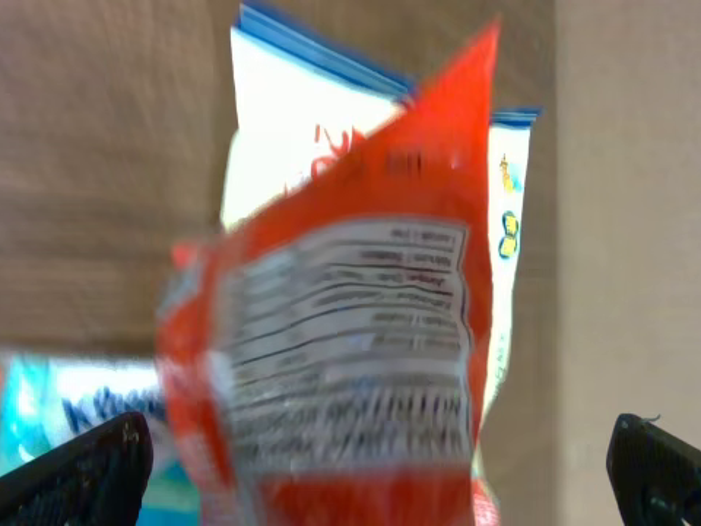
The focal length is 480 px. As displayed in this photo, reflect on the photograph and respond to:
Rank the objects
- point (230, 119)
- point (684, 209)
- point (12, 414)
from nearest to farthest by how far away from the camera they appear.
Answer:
point (12, 414), point (230, 119), point (684, 209)

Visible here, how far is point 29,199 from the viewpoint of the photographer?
0.385ft

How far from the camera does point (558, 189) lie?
1.167 ft

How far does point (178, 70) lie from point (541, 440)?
0.336m

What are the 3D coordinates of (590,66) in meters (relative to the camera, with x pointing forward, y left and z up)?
(0.344, -0.181, 0.148)

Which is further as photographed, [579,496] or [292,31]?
[579,496]

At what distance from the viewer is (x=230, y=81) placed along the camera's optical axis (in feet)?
0.506

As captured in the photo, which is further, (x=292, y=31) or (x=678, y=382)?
(x=678, y=382)

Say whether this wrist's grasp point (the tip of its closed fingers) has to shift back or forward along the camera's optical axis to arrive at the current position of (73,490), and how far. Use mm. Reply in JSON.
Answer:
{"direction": "back", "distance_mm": 20}

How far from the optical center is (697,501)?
66 millimetres

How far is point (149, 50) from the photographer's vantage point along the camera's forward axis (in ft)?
0.449

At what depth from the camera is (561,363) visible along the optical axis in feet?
1.205

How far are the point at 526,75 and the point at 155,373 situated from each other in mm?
296

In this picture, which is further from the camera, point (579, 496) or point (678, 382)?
point (579, 496)

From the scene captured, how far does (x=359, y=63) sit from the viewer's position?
0.196 m

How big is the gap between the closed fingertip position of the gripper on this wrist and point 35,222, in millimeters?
96

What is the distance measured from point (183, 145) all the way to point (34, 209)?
0.043 metres

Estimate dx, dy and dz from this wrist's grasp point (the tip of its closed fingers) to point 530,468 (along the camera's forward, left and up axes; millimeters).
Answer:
(237, -124, -113)

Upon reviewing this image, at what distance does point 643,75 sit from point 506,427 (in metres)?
0.265

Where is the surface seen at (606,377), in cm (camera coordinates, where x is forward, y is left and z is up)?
(35.1, -19.7, -8.8)

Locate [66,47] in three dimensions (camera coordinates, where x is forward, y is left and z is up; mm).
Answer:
(122, 71, 54)

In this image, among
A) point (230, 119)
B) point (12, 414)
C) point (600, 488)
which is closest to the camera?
point (12, 414)

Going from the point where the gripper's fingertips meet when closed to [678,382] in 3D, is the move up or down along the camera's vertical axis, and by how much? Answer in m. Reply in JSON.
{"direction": "down", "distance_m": 0.050}

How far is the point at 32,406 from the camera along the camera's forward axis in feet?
0.380

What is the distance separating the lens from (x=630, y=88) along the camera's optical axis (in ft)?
1.076

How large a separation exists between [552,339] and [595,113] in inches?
6.89

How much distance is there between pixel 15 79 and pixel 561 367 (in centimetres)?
37.5
